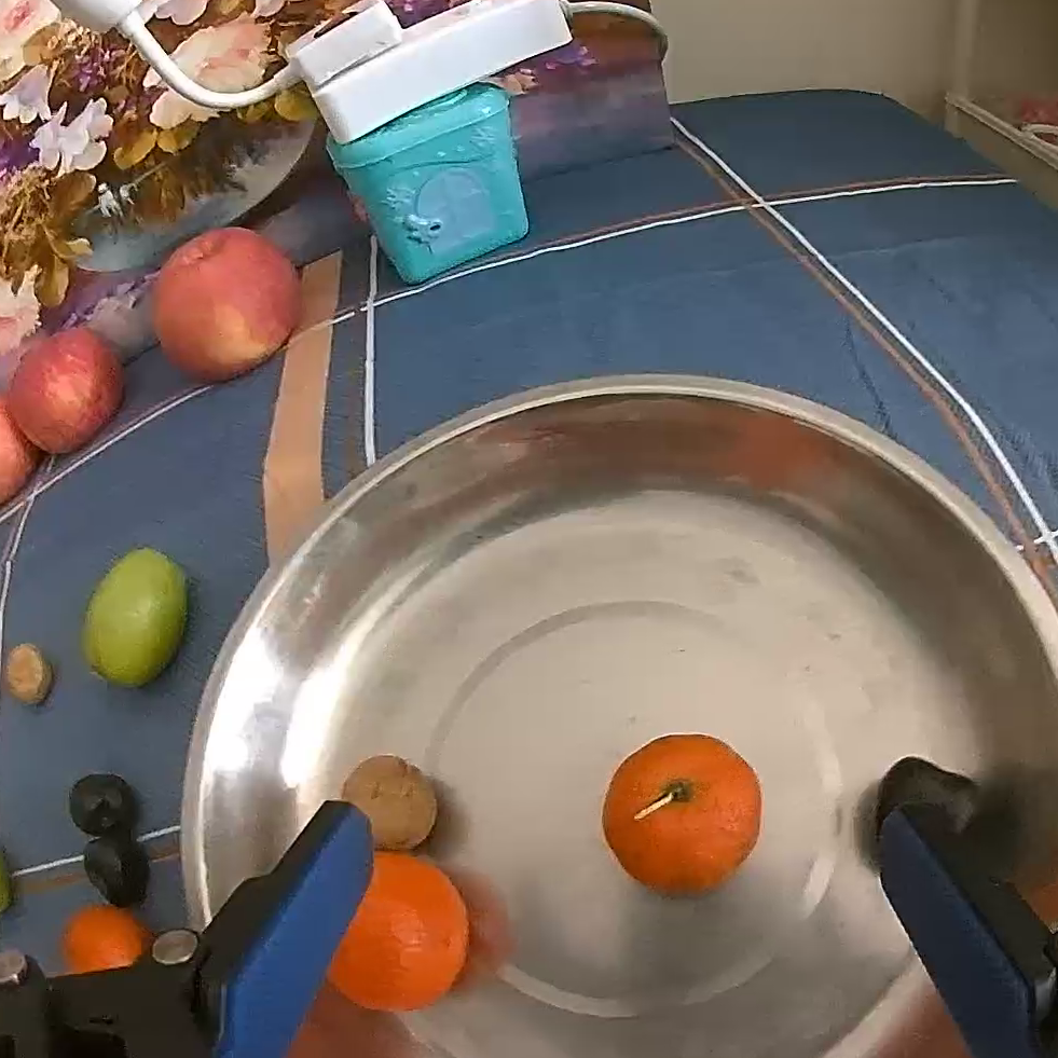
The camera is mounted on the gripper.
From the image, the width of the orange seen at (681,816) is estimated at 34 mm.
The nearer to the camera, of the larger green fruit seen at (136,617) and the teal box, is the larger green fruit.
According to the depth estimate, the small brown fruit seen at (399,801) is 151 mm from the camera.
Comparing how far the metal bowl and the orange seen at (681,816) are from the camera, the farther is the metal bowl.
